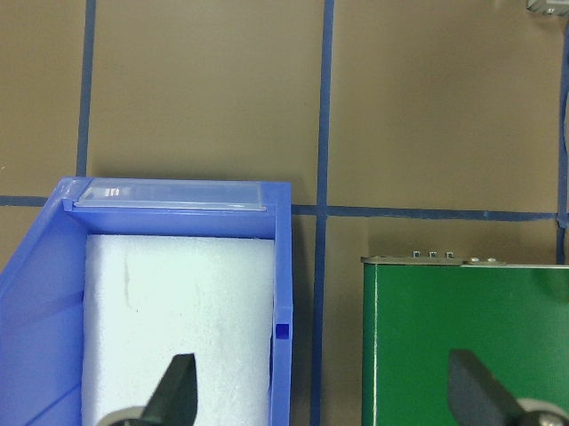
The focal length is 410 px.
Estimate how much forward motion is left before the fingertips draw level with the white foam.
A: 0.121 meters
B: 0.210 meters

B

